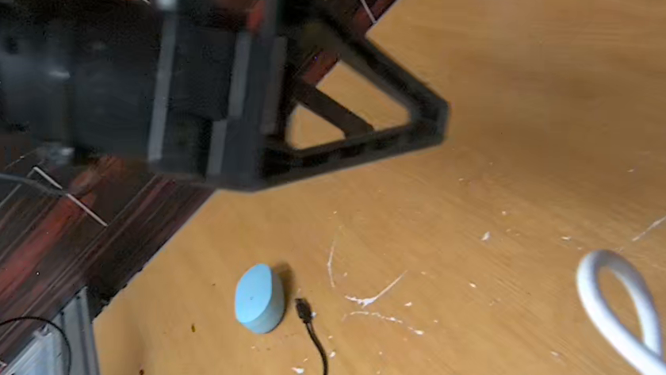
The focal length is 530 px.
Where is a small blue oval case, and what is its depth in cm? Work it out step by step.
Pixel: (261, 292)
Edge pixels: (260, 264), (260, 333)
Apparent span = 333 - 264 = 69 px
Physical span ≈ 5.8 cm
Distance from the camera = focal length × physical span / apparent span = 530 × 5.8 / 69 = 44.6 cm
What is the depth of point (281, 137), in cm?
17.6
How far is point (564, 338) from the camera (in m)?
0.303
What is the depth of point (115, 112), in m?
0.172
